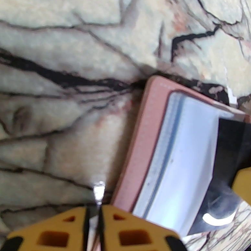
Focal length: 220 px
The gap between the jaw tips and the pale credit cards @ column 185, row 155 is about 5.6 cm.
